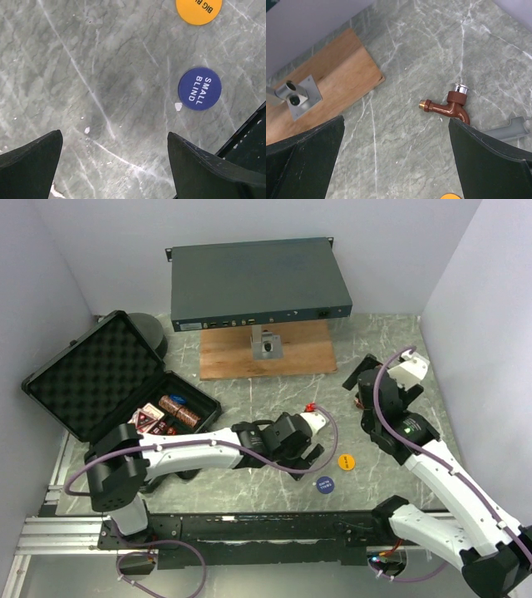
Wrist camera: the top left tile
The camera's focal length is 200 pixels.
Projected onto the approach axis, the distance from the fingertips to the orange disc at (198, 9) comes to 13.2 centimeters.
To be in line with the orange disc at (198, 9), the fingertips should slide 8.4 centimeters right.
